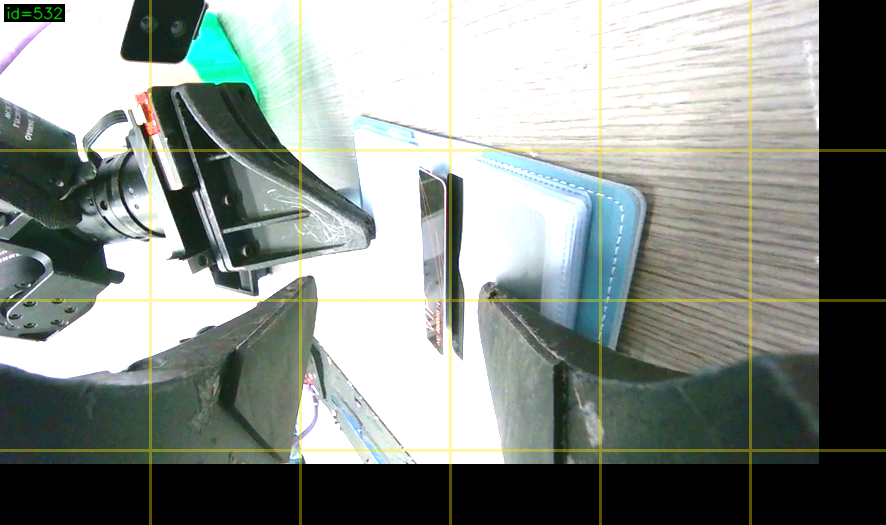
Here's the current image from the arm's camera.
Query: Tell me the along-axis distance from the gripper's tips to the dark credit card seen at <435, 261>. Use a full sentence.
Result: The remaining forward travel before the fingers are even with the dark credit card seen at <435, 261> is 0.9 inches.
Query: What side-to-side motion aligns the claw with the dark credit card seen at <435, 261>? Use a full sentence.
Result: Taken left-right from the claw, the dark credit card seen at <435, 261> is located 0.6 inches to the right.
